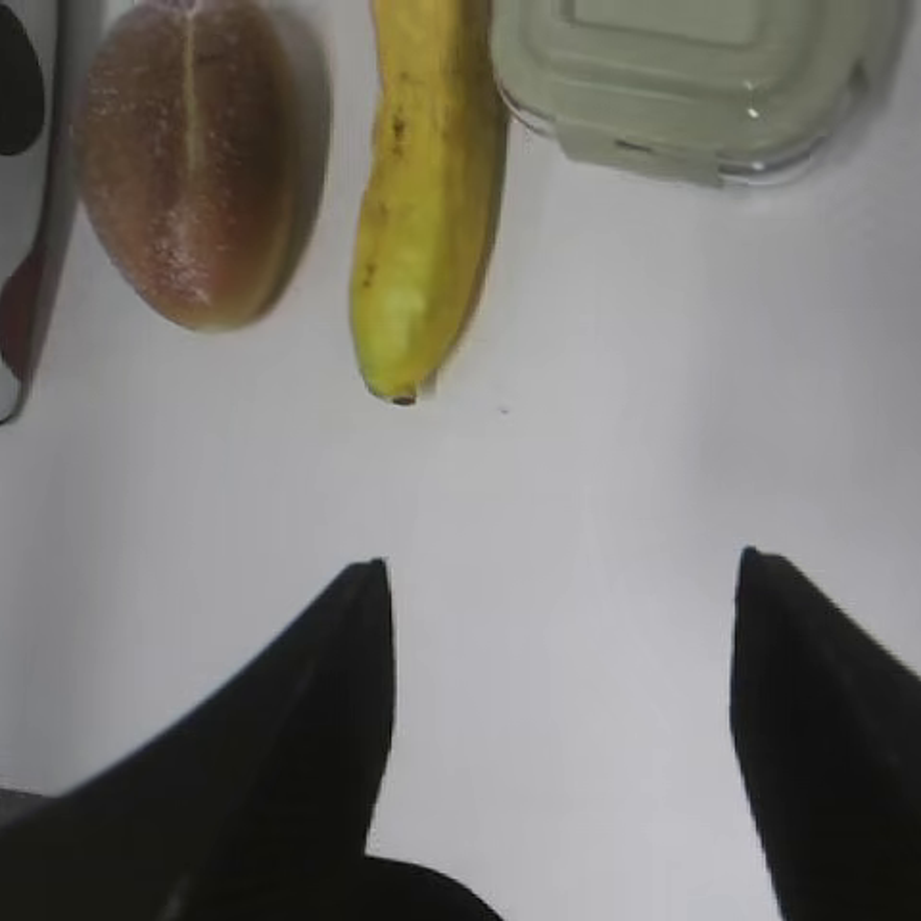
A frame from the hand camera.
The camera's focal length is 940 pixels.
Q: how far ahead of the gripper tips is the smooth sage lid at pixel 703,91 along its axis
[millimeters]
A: 153 mm.
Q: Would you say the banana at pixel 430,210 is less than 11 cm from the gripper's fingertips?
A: No.
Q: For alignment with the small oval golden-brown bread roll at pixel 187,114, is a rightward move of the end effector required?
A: No.
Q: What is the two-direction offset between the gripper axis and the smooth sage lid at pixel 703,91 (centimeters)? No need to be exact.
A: 4 cm to the right and 5 cm up.
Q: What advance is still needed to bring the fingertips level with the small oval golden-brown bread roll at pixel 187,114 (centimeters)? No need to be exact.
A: 21 cm.
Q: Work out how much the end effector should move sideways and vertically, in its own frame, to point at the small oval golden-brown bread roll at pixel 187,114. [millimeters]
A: 110 mm to the left and 40 mm up.
